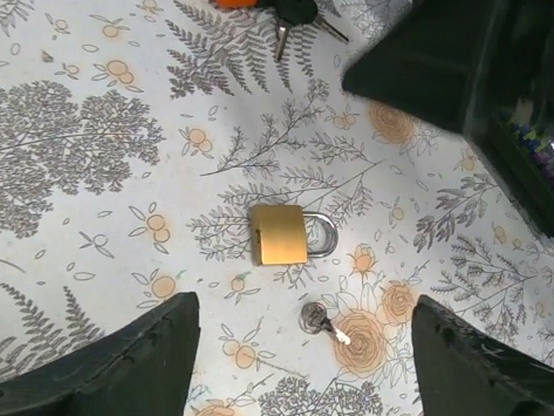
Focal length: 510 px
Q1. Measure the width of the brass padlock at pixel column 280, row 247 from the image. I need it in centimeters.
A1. ~3.6 centimeters.

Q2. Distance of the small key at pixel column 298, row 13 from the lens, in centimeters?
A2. ~35.5 centimeters.

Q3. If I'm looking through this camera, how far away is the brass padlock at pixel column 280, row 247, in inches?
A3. ~11.9 inches.

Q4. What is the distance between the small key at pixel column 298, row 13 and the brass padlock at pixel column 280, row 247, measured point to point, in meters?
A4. ~0.174 meters.

